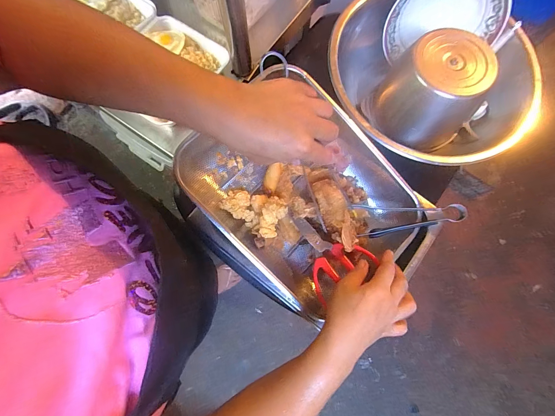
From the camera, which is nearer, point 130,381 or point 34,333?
point 34,333

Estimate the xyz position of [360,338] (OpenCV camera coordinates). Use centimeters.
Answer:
(9.3, 14.7, 30.2)

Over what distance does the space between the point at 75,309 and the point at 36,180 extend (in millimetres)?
94

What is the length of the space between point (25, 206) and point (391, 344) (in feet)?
4.21

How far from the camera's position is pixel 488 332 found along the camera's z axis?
3.654 ft

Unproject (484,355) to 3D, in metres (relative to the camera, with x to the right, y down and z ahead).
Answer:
(0.839, 0.597, 1.089)

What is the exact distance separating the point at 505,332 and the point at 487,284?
191mm

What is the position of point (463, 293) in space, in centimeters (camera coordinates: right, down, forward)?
(78.7, 36.1, 113.6)

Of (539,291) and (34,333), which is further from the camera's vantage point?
(539,291)

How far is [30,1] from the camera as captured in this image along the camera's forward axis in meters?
0.21

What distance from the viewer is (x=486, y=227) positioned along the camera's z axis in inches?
48.27

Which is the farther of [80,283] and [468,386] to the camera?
[468,386]

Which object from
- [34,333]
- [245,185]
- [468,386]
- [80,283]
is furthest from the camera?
[468,386]

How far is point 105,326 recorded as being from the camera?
18.8 centimetres

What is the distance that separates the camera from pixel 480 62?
1.427ft

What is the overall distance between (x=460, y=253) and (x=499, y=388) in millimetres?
531

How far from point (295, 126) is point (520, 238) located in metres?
1.46

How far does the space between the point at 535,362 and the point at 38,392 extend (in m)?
1.61

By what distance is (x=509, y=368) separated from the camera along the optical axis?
42.48 inches

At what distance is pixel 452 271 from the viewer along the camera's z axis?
114.7 cm

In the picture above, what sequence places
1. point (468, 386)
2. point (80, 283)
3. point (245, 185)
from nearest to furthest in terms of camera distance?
point (80, 283)
point (245, 185)
point (468, 386)

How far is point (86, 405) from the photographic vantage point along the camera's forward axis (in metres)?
0.16

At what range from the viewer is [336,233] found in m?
0.41
